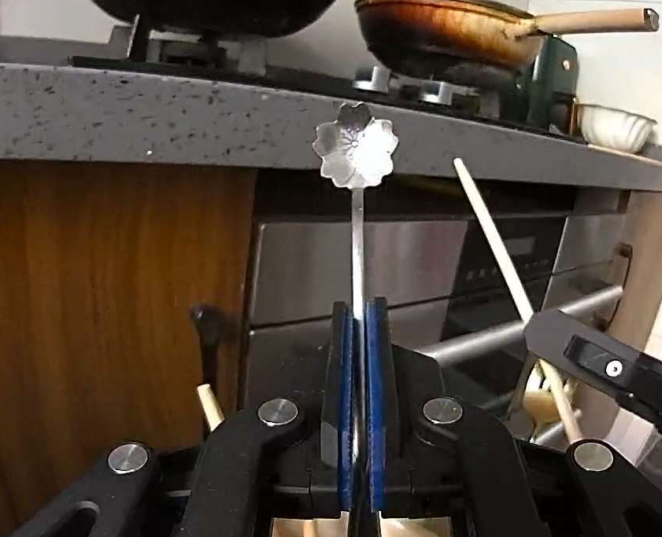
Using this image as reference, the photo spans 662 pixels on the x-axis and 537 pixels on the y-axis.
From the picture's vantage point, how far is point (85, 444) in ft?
0.941

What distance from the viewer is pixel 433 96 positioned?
20.63 inches

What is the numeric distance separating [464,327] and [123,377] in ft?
1.063

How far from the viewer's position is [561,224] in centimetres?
52.4

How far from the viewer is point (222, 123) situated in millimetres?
235

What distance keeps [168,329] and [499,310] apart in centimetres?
35.4

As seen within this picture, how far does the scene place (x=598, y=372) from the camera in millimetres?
143

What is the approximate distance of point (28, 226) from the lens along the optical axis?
0.222 m

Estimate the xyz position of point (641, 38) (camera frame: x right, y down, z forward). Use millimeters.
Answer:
(752, -534, 896)

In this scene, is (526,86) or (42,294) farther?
(526,86)

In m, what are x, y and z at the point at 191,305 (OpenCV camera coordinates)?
(-0.087, 0.025, 0.296)

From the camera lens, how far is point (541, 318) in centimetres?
16.8

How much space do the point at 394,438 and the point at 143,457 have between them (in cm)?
4.2

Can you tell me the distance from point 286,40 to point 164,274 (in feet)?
2.289

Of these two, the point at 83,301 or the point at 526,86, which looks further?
the point at 526,86

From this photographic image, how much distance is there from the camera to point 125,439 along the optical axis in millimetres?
303

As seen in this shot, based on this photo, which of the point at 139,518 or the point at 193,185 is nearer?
the point at 139,518
